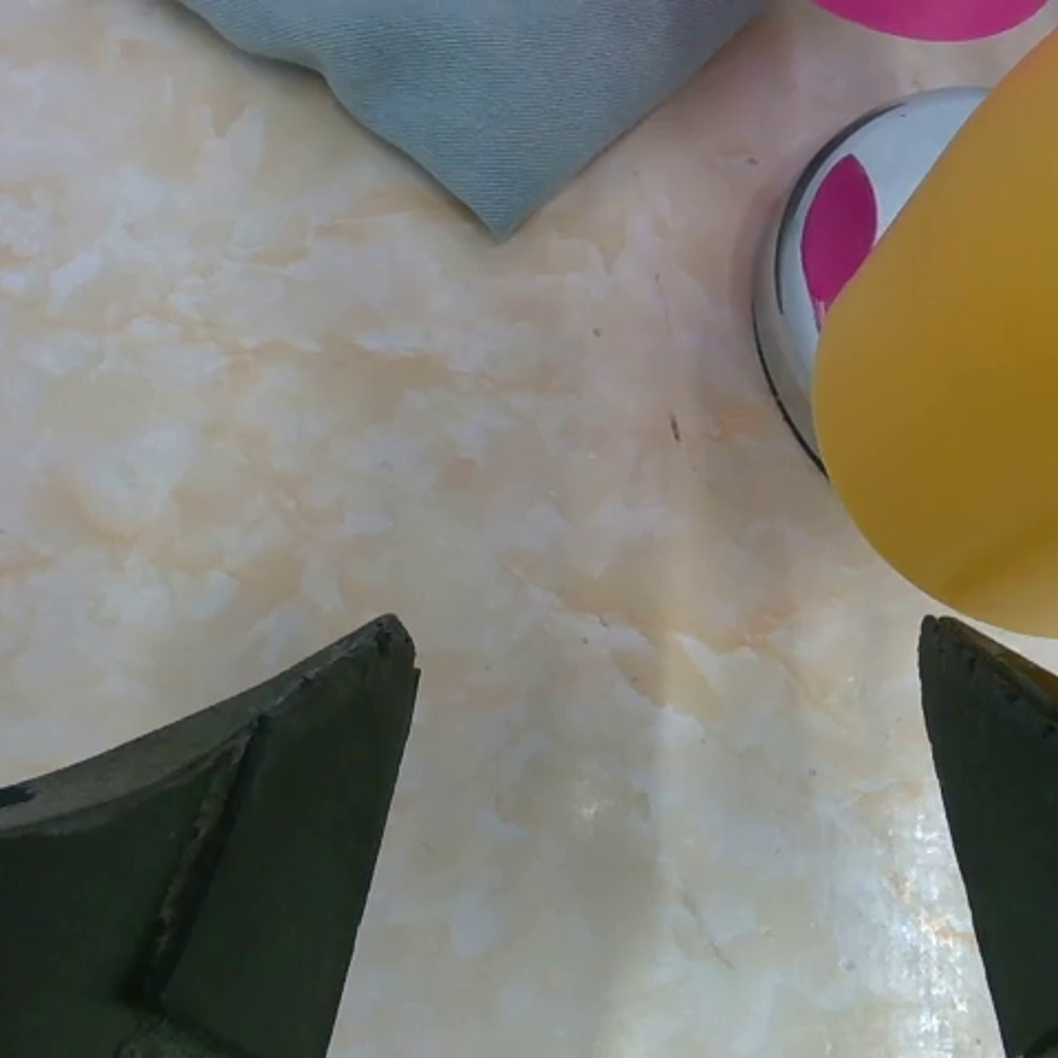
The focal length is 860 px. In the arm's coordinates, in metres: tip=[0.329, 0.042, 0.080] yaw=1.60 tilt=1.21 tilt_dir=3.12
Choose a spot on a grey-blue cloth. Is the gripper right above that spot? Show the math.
Grey-blue cloth: pixel (501, 93)
Going straight down, the gripper lands at: (631, 696)
Gap right in the image ≈ -0.040 m
Gap up in the image ≈ 0.148 m
Image right, in the arm's axes = (cos(yaw), sin(yaw)) = (cos(1.60), sin(1.60)) = (-0.029, 1.000)
Image up, in the arm's axes = (-sin(yaw), cos(yaw)) = (-1.000, -0.029)
Move = gap right * image right + gap up * image up = -0.040 * (-0.029, 1.000) + 0.148 * (-1.000, -0.029) = (-0.147, -0.044) m
Goal = tip + move = (0.329, 0.042) + (-0.147, -0.044) = (0.182, -0.002) m
Length of the move = sqrt((-0.147)^2 + (-0.044)^2) = 0.153 m
Lined up (within 0.02 m)? 0.153 >= 0.02, so no
